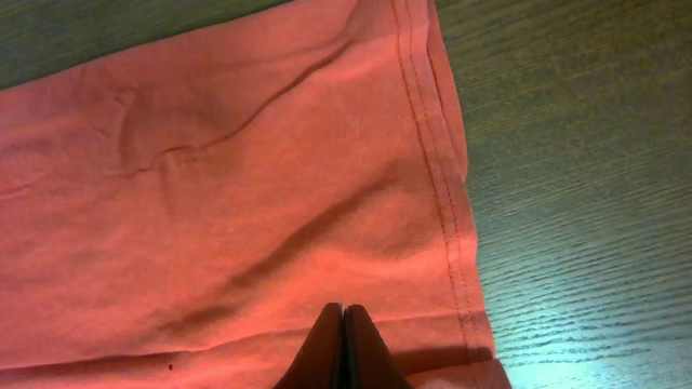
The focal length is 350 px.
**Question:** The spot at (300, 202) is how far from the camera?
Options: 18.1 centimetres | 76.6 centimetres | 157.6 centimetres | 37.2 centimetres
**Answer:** 18.1 centimetres

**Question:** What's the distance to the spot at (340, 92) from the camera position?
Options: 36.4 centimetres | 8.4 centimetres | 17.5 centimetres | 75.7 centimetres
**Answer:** 17.5 centimetres

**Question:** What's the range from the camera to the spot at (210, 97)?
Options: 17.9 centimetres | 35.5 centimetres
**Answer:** 17.9 centimetres

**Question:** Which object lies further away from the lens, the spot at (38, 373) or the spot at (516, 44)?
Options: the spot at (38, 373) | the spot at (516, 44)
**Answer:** the spot at (38, 373)

